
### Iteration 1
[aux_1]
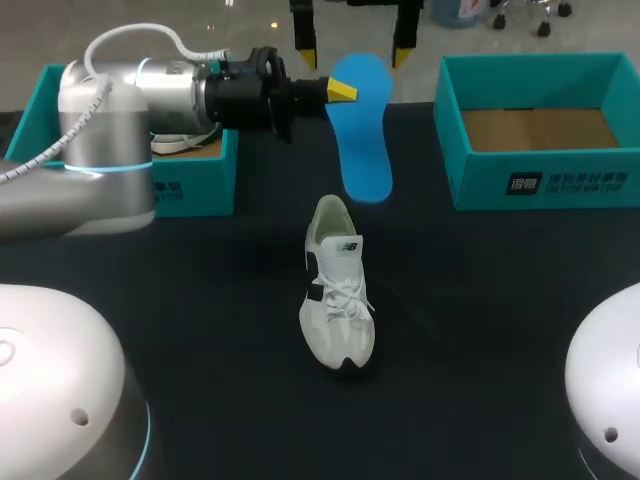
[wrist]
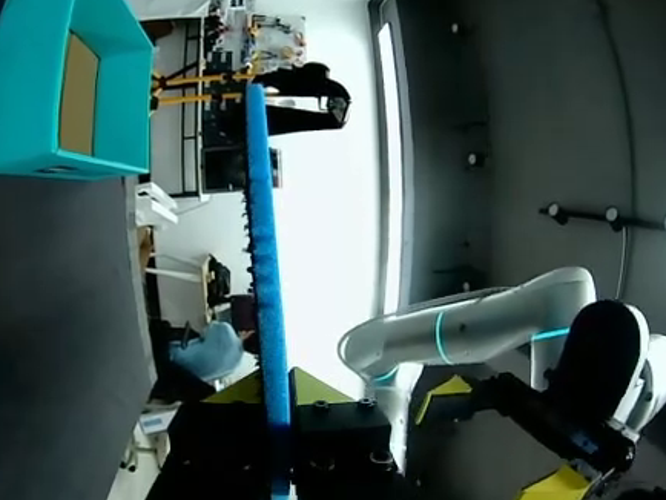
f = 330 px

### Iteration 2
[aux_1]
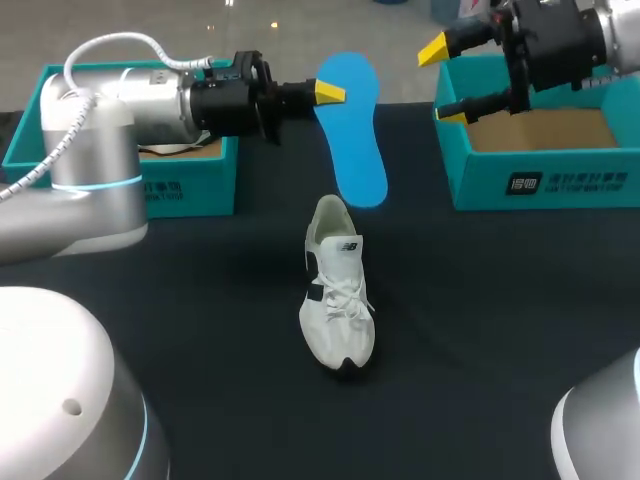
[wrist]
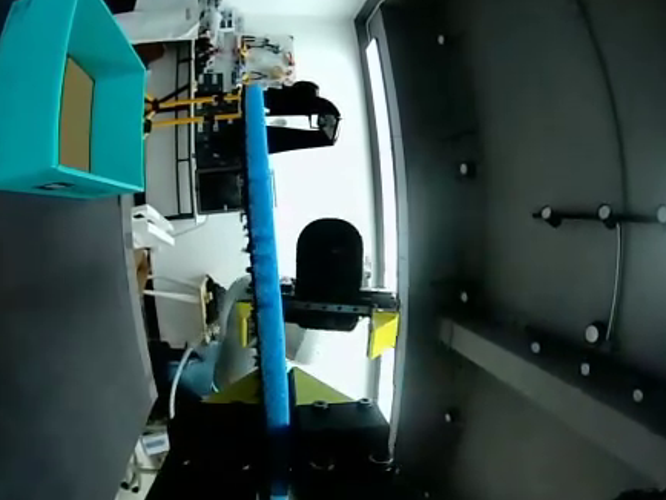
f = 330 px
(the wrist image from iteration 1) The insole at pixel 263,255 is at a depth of 0.3 feet.
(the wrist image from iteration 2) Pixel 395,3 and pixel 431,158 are 6.1 feet apart.
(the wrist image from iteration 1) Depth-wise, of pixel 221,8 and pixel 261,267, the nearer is pixel 261,267.
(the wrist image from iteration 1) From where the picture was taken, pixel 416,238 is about 10.5 feet away.
